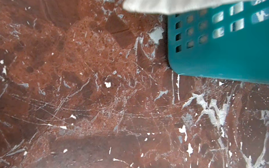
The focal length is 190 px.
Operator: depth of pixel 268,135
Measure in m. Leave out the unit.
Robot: 0.37
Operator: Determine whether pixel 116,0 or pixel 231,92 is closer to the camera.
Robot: pixel 116,0
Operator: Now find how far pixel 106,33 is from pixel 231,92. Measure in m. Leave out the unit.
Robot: 0.20
